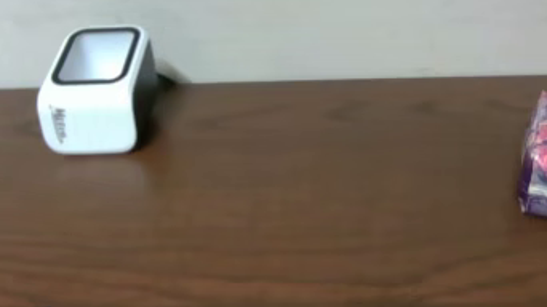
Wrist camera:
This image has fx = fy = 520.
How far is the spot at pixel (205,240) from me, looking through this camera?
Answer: Maybe 0.379 meters.
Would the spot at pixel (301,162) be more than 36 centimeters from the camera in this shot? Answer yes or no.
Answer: Yes.
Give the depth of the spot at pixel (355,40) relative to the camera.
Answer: Approximately 0.575 meters.
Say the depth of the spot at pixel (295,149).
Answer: About 0.480 meters from the camera.
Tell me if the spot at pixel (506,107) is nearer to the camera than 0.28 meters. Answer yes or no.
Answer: No.
